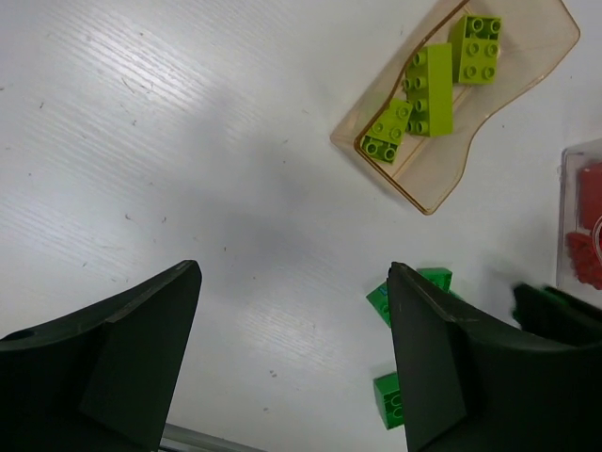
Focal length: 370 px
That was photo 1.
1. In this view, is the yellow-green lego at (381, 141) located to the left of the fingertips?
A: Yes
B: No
B: No
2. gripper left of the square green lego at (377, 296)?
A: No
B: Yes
B: Yes
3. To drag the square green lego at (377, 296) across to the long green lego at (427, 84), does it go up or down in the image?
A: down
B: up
B: up
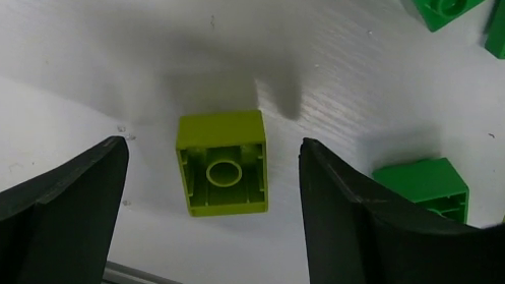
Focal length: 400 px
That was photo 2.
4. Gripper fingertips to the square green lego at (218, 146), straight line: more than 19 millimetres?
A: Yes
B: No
B: No
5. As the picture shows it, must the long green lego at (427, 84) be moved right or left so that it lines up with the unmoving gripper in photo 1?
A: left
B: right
A: left
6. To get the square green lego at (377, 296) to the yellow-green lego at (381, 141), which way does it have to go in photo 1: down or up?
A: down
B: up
B: up
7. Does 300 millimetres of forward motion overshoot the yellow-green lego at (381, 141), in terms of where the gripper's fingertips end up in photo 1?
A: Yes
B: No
A: Yes
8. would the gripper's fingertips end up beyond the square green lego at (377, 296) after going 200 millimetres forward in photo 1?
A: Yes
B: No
A: Yes
